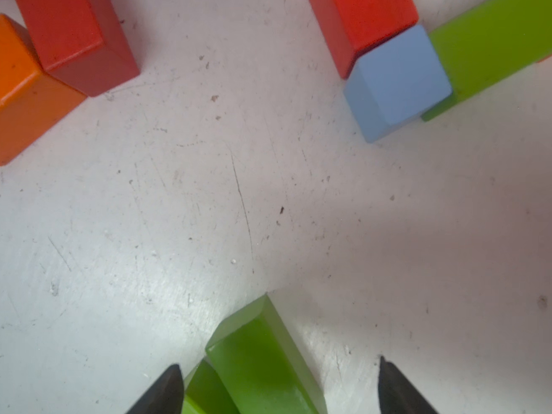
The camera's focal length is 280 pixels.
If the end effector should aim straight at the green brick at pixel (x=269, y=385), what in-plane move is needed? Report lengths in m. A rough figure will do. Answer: 0.01 metres left, 0.03 metres down
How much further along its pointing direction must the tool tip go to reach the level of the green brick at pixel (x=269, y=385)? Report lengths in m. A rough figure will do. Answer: 0.02 metres
